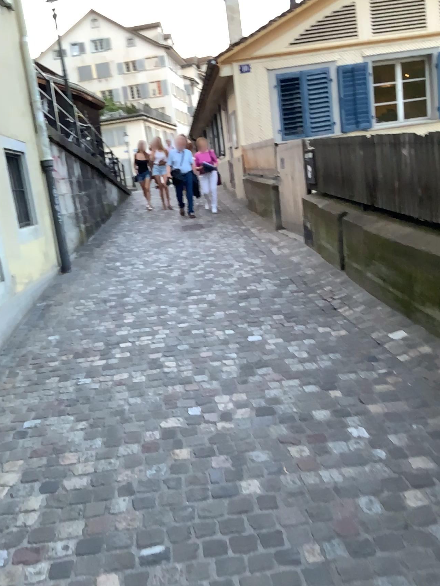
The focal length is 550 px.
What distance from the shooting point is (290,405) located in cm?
290

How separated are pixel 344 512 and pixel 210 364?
164cm

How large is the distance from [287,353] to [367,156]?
1.89m

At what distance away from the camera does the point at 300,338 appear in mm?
3841

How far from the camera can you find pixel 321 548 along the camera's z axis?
6.14ft

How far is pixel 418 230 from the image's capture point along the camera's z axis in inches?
148

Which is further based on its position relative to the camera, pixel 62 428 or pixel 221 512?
pixel 62 428

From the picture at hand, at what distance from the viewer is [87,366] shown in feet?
12.1

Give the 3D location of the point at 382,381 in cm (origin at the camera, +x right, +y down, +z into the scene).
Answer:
(91, 50, 307)

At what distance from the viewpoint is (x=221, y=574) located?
179cm

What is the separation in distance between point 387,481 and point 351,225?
2.86 meters

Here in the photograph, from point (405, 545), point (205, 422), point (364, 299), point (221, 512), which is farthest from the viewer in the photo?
point (364, 299)

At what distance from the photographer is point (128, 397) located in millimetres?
3160

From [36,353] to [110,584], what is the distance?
253 centimetres

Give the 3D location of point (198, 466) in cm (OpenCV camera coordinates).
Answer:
(-10, 76, 240)

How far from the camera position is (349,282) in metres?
4.93

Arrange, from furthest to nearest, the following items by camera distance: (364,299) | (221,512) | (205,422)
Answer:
(364,299)
(205,422)
(221,512)

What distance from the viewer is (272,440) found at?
2.56m

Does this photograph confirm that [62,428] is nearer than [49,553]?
No

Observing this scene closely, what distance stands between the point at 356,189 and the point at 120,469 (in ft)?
11.1

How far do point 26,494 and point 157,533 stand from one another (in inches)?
25.9

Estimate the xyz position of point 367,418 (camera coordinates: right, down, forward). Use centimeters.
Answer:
(72, 61, 270)
